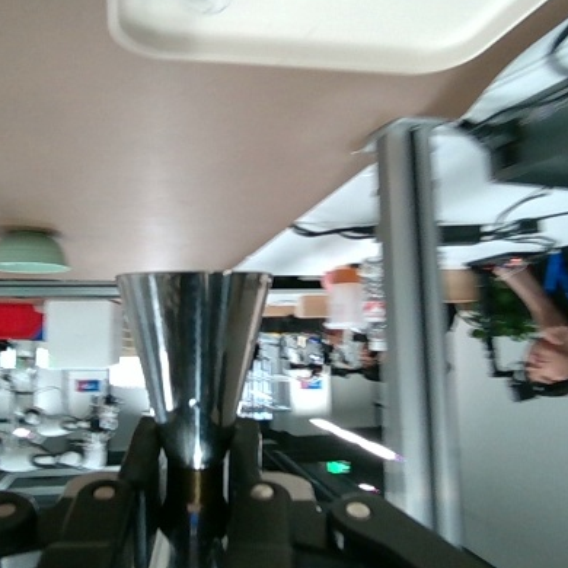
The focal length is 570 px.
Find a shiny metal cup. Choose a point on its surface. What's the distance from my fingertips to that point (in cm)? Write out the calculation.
Where the fingertips would meet: at (196, 471), depth ≈ 16.4 cm
Shiny metal cup: at (192, 321), depth ≈ 13.8 cm
Ahead = object depth − fingertip depth = 13.8 − 16.4 = -2.6 cm
Right of the fingertips ≈ 0.1 cm
Down from the fingertips ≈ -4.7 cm
Total distance = √(ahead² + right² + down²) = √((-2.6)² + 0.1² + (-4.7)²) = 5.4 cm
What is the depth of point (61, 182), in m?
0.648
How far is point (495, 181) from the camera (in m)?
0.500
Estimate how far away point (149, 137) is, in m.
0.508
